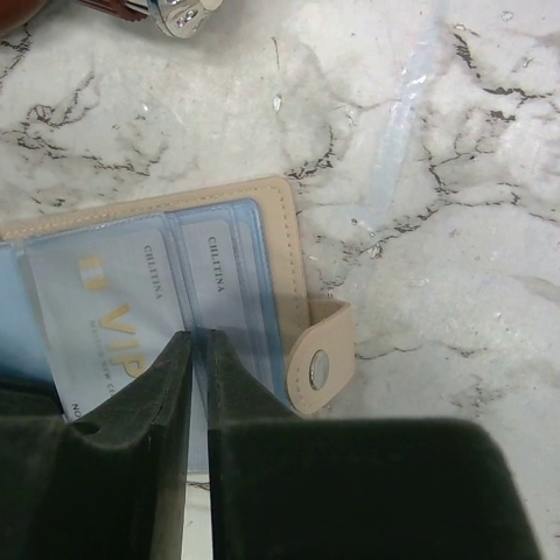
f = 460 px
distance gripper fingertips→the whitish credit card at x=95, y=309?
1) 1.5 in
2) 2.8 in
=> 1) 1.5 in
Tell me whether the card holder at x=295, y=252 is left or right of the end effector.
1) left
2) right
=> 2) right
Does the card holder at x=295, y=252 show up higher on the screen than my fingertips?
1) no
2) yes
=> 2) yes
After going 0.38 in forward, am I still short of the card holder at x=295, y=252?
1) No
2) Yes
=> 2) Yes
